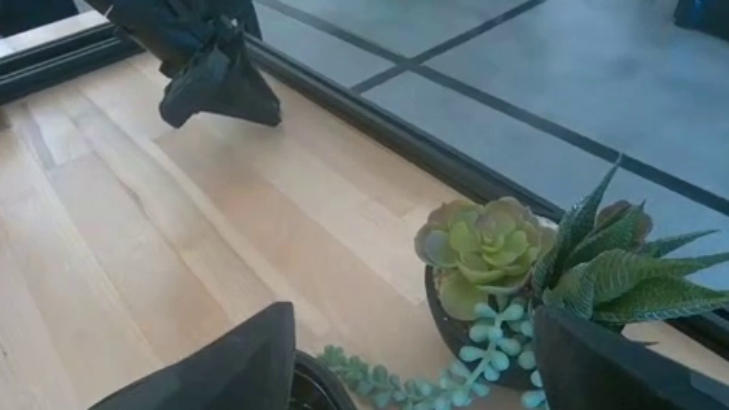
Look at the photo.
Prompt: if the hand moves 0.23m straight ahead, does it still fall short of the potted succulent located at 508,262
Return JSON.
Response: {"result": false}

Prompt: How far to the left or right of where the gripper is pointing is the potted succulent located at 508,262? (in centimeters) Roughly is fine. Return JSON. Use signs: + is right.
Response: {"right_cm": 5}

